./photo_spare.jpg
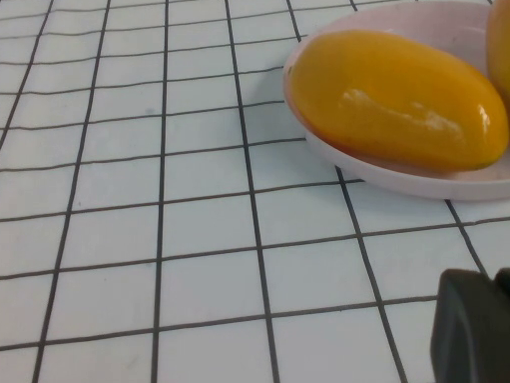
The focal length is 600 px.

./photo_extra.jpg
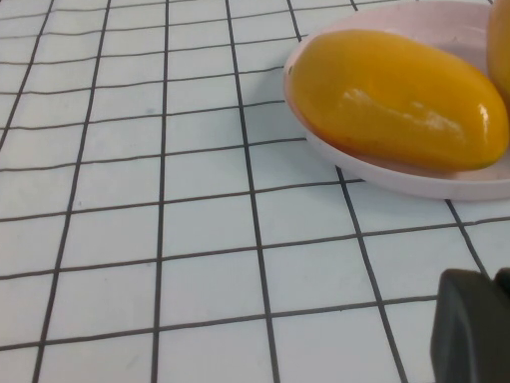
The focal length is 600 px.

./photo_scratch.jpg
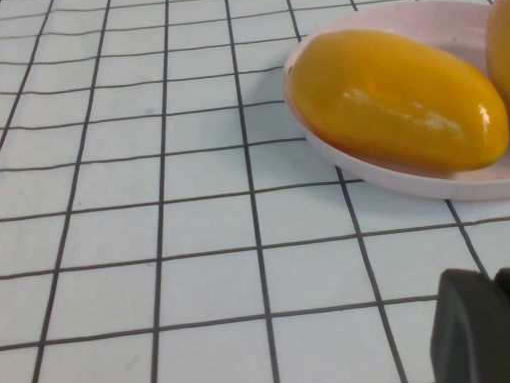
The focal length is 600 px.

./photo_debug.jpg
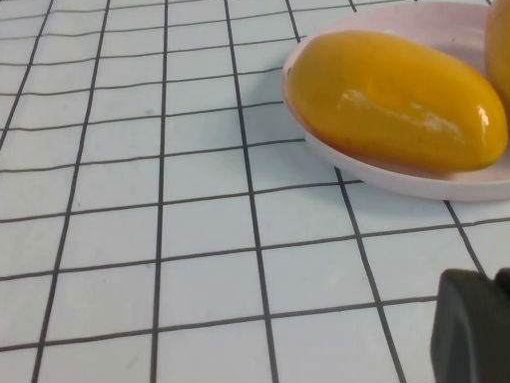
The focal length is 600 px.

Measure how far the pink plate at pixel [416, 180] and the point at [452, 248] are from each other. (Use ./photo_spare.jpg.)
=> 35 mm
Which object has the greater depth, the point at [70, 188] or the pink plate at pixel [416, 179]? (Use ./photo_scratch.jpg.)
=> the point at [70, 188]
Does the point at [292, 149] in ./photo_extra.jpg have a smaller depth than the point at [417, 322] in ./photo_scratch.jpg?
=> nope
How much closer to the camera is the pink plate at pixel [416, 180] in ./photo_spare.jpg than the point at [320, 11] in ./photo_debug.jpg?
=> 175 mm
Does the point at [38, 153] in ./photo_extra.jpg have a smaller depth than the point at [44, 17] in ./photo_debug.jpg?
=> yep
